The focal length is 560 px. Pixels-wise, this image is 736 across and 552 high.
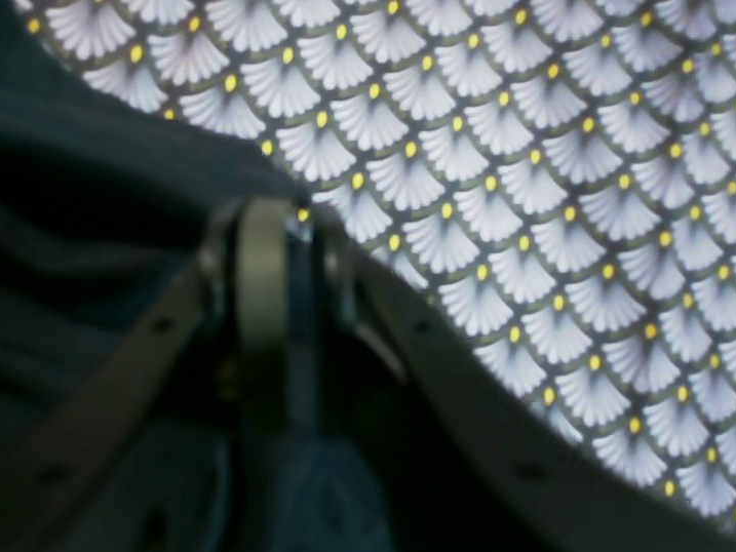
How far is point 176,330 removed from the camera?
0.264ft

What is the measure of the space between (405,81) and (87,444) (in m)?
0.210

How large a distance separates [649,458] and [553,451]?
0.715 feet

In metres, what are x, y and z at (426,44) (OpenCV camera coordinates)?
(0.024, -0.097, 0.242)

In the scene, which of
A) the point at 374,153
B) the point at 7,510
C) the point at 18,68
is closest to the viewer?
the point at 7,510

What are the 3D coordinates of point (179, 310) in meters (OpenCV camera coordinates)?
(-0.030, 0.005, 0.086)

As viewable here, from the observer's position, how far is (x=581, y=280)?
0.253 meters

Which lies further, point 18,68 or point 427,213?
point 427,213

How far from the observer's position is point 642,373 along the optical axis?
9.93 inches

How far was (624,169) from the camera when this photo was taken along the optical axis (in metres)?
0.261

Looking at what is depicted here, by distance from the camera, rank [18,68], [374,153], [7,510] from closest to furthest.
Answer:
[7,510] < [18,68] < [374,153]

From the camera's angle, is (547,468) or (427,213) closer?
(547,468)

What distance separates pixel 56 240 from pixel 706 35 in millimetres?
297

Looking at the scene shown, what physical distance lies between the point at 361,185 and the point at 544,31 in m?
0.113

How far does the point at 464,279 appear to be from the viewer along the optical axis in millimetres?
237

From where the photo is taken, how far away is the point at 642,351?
0.253 meters

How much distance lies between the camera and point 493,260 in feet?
0.794

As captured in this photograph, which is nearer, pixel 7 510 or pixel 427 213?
pixel 7 510

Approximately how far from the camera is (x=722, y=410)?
264 mm

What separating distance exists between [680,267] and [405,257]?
0.408 ft

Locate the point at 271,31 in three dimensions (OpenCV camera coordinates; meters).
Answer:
(-0.038, -0.096, 0.218)

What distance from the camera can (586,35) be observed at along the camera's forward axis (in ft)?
0.869

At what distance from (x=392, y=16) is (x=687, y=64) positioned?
0.141 metres
